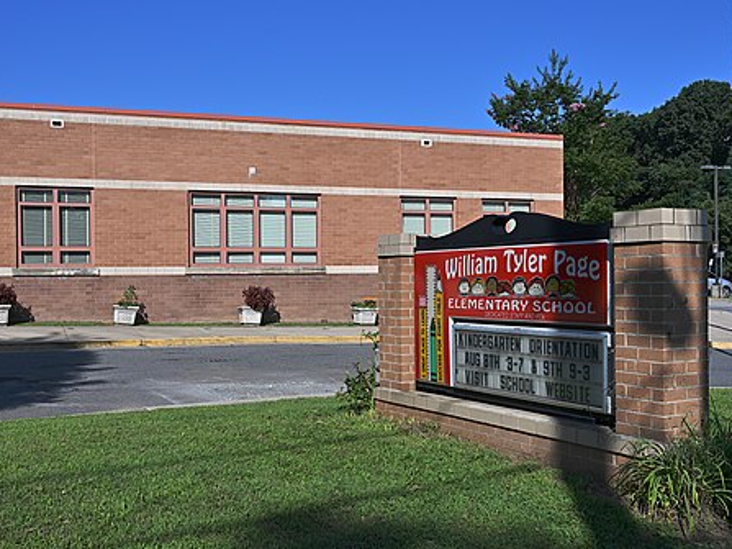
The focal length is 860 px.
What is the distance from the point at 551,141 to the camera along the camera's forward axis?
28.7 m

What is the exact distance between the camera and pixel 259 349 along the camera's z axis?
60.2 ft

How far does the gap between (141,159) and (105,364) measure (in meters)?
10.4

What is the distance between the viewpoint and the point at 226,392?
11.6m

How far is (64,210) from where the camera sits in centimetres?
2353

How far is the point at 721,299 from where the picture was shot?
5112 cm

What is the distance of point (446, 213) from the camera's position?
2761cm

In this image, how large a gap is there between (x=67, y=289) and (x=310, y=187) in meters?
7.55

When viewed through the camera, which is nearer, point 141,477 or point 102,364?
point 141,477

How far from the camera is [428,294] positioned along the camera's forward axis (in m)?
7.77

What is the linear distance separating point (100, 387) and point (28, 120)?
13.5 meters

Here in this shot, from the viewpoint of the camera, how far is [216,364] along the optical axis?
1519 centimetres

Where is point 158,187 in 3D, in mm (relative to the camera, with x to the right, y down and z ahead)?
(-5857, -2446, 24188)

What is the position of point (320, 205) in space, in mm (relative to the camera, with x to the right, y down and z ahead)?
(-1397, -2099, 26141)

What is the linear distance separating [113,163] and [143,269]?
3.05 metres

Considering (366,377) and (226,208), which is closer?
(366,377)

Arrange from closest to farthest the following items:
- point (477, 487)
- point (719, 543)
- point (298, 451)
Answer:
point (719, 543) < point (477, 487) < point (298, 451)

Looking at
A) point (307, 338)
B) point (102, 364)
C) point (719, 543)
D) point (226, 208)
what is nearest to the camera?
point (719, 543)

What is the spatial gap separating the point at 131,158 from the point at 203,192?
7.35 feet

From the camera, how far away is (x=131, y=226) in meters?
24.0

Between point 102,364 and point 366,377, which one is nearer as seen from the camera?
point 366,377

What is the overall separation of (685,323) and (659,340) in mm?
196

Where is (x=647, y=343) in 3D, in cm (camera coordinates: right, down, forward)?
(180, 44, 545)
